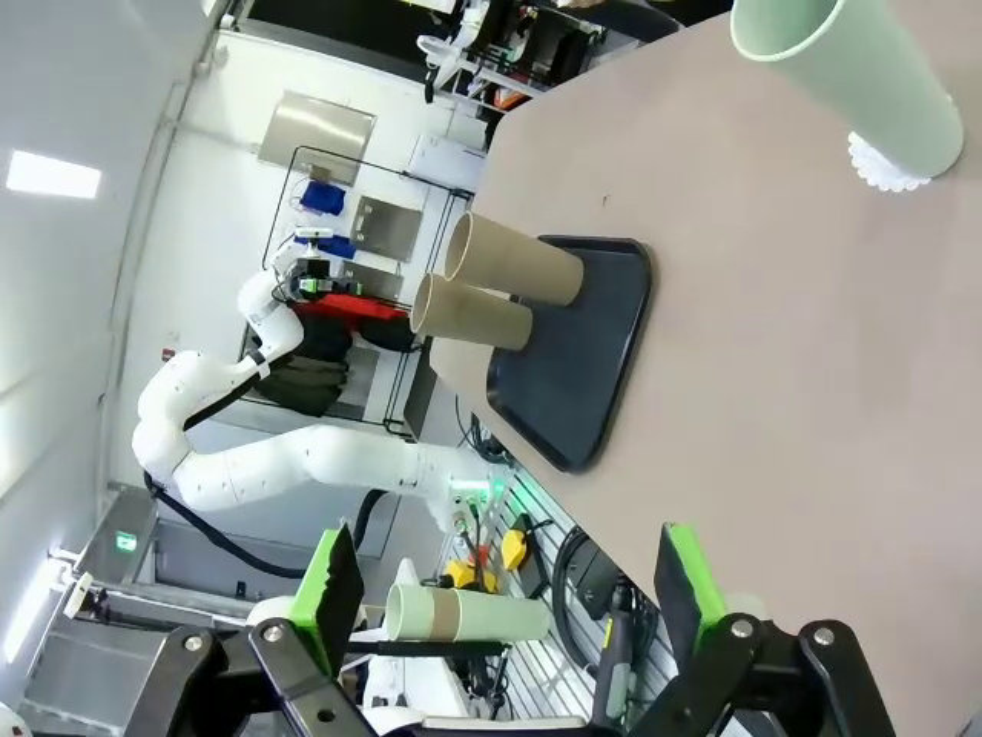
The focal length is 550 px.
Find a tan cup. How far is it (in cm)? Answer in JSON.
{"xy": [493, 257], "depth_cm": 61.6}
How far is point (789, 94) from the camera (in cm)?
39.2
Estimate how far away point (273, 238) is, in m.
3.94
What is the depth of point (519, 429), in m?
0.72
